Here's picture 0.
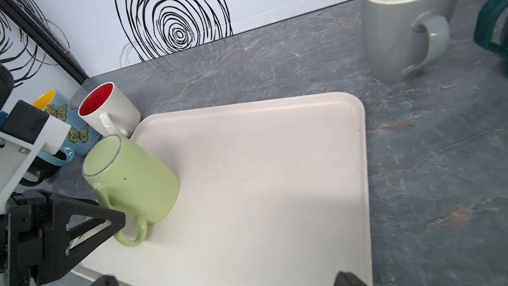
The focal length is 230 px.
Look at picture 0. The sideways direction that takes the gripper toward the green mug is left.
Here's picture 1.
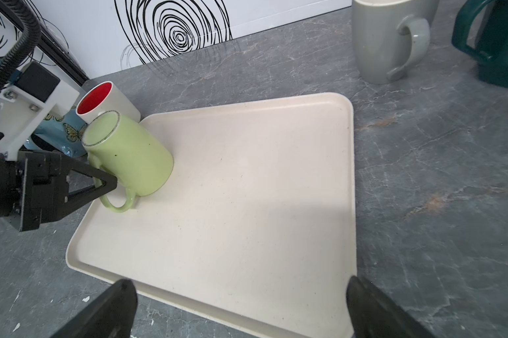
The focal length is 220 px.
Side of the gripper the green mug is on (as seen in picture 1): left
